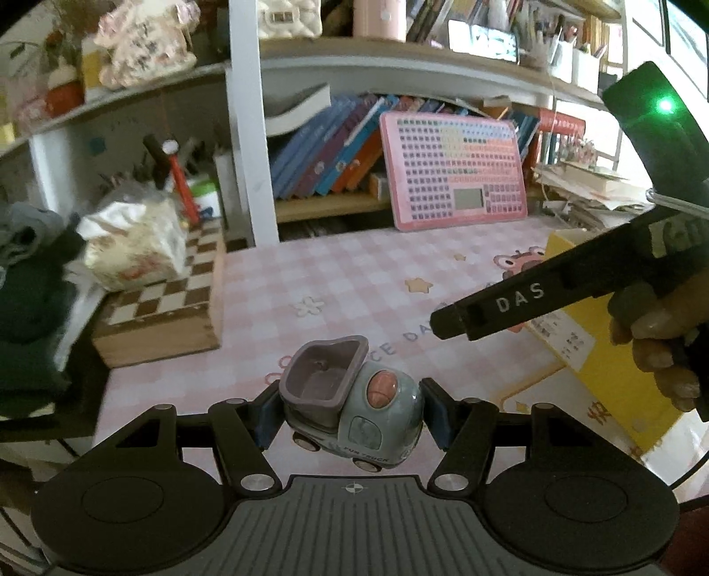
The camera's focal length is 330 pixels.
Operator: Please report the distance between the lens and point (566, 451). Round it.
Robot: 0.06 m.
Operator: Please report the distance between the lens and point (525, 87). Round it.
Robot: 0.60 m.
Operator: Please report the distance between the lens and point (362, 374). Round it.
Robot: 0.12 m.
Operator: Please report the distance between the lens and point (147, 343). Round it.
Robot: 0.30 m.
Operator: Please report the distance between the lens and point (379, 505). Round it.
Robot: 0.05 m.
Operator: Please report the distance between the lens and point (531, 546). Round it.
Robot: 0.04 m.
